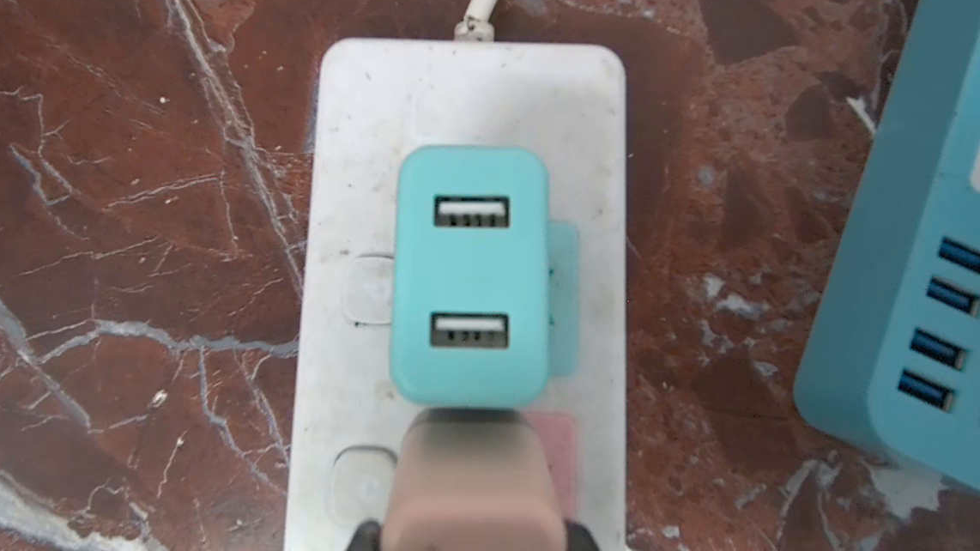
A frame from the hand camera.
Scanning the photo bottom row first and moving up, which gets encountered earlier, the white power strip or the teal plug at column 469, row 280?

The teal plug.

If a background remover erased everything farther away than the nearer of the white power strip and the pink plug at column 469, row 529, would the white power strip survive?

No.

